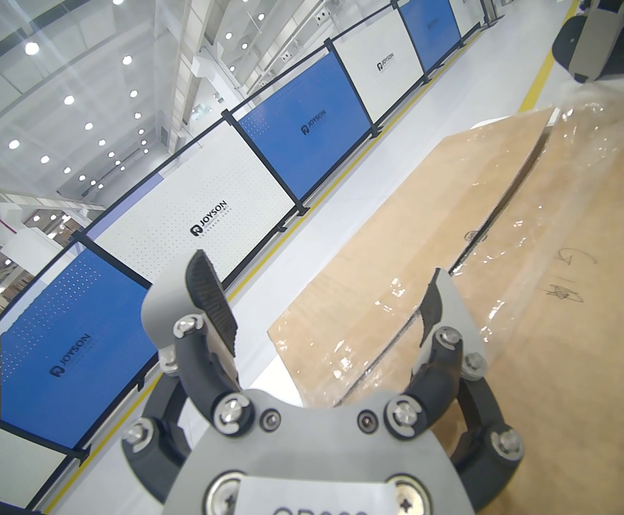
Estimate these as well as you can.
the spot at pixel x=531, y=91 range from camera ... 1.56 m
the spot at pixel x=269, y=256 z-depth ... 2.22 m
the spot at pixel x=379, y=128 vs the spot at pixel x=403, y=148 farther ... the spot at pixel x=379, y=128
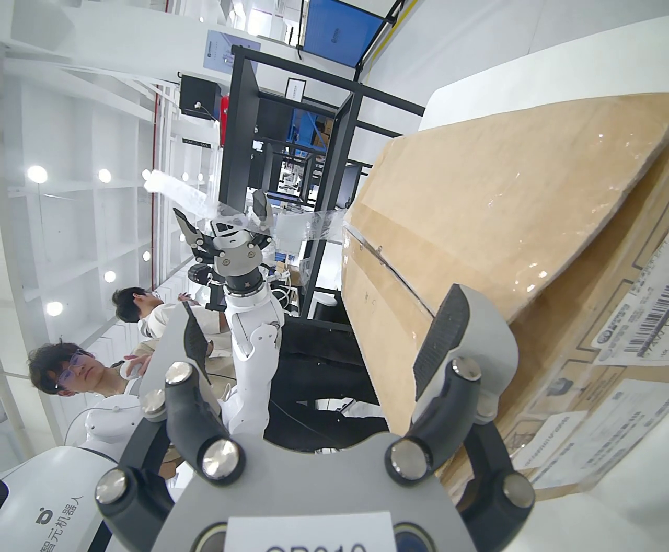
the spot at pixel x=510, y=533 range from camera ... 0.06 m
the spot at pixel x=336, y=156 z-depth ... 0.87 m
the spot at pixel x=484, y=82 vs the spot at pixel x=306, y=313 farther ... the spot at pixel x=306, y=313
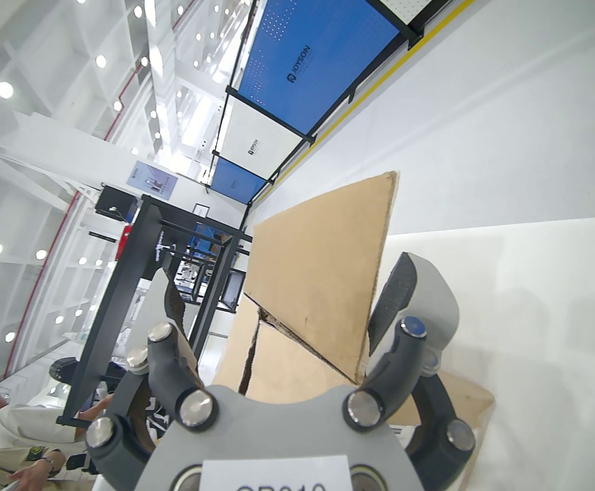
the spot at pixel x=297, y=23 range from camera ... 1.61 m
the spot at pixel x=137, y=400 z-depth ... 0.07 m
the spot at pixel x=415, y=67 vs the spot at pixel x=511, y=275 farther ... the spot at pixel x=415, y=67
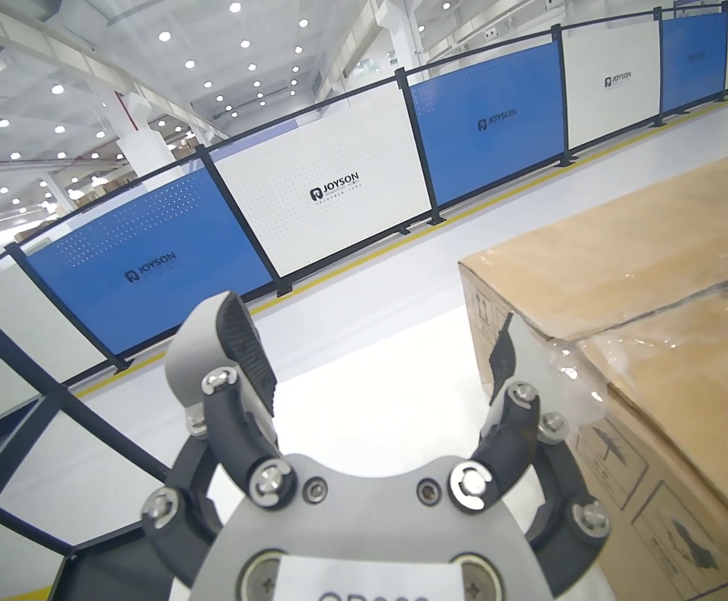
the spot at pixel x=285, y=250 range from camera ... 2.11 m
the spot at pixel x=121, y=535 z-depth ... 0.49 m
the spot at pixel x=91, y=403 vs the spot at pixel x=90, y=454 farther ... the spot at pixel x=91, y=403
